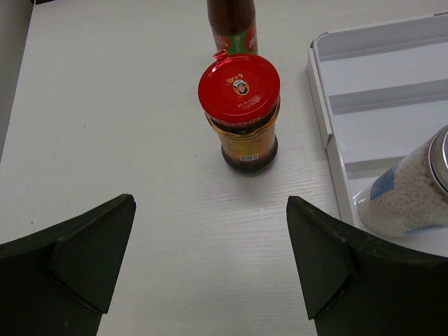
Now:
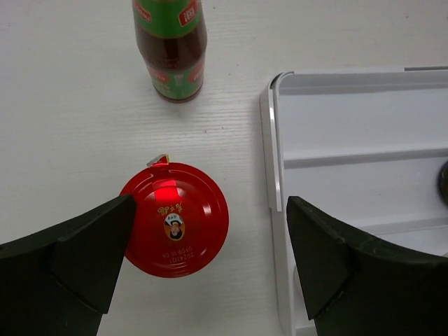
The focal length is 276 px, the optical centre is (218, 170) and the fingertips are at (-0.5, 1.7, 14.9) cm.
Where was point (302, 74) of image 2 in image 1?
[336, 32]
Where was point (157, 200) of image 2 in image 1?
[224, 75]
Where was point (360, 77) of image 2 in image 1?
[391, 31]
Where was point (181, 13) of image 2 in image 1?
out of view
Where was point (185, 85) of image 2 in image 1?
[242, 47]
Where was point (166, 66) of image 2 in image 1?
[227, 24]
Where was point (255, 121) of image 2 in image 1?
[305, 86]
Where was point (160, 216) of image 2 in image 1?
[229, 84]
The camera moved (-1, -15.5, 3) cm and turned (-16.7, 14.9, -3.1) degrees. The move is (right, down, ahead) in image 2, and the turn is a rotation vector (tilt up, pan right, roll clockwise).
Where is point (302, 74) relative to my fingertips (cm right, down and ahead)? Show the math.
Same point in image 1: (336, 32)
Lens distortion: small
Corrected for the turn = (336, 32) rotated by (16.7, -14.9, 3.1) degrees = (283, -64)
Shift in y = -64 − 74 = -138 px
Pixels from centre = -64 − 170 = -234 px
Depth = (focal length × move down − pixels from centre × move ahead) ÷ shift = (276 × (-15.5) − (-234) × 3) ÷ (-138) = (-4278 − (-702)) ÷ (-138) = -3576 ÷ (-138) = 25.9 cm
Right of the camera = (x − centre x) × depth ÷ focal length = (302 − 218) × 25.9 ÷ 276 = 7.9 cm
Down from the camera = (y − centre y) × depth ÷ focal length = (74 − 170) × 25.9 ÷ 276 = -9.0 cm
From the fingertips = (right, down, depth) − fingertips = (7.9, -9.0, 25.9) − (-0.5, 1.7, 14.9) = (8.4, -10.7, 11.0) cm
If I closed now, would that point be between the fingertips? no
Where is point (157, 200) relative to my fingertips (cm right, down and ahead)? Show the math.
Same point in image 1: (224, 75)
Lens distortion: small
Corrected for the turn = (224, 75) rotated by (16.7, -14.9, 3.1) degrees = (154, -35)
Shift in y = -35 − 200 = -235 px
Pixels from centre = -35 − 170 = -205 px
Depth = (focal length × move down − pixels from centre × move ahead) ÷ shift = (276 × (-15.5) − (-205) × 3) ÷ (-235) = (-4278 − (-615)) ÷ (-235) = -3663 ÷ (-235) = 15.6 cm
Right of the camera = (x − centre x) × depth ÷ focal length = (157 − 218) × 15.6 ÷ 276 = -3.4 cm
Down from the camera = (y − centre y) × depth ÷ focal length = (200 − 170) × 15.6 ÷ 276 = 1.7 cm
From the fingertips = (right, down, depth) − fingertips = (-3.4, 1.7, 15.6) − (-0.5, 1.7, 14.9) = (-2.9, 0.0, 0.7) cm
If I closed now, would that point be between the fingertips? maybe
